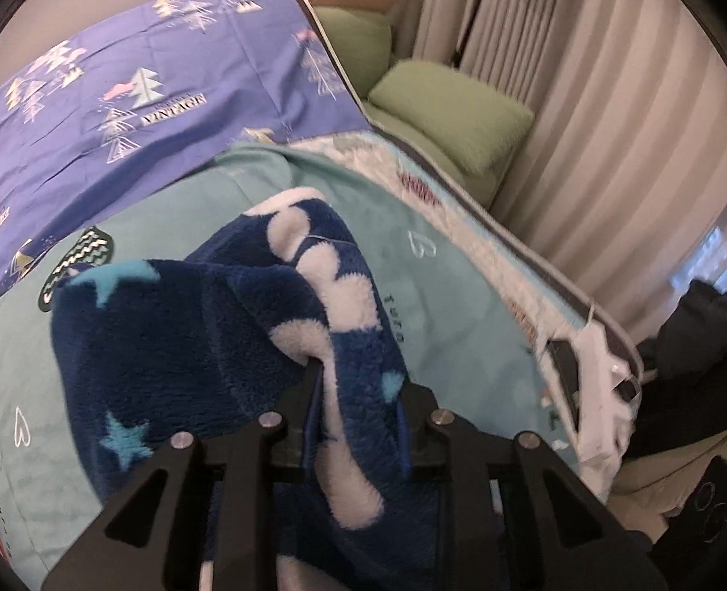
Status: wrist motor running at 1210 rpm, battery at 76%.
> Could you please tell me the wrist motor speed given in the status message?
The wrist motor is running at 1210 rpm.
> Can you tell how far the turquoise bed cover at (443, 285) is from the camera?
14.3 inches
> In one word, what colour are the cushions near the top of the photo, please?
Green
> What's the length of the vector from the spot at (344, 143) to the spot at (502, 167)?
23.9 inches
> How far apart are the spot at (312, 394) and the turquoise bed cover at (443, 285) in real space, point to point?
11.9 inches
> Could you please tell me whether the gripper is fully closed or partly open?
Partly open
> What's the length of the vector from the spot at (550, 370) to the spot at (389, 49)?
48.2 inches
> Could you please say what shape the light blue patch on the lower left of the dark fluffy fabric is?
A star
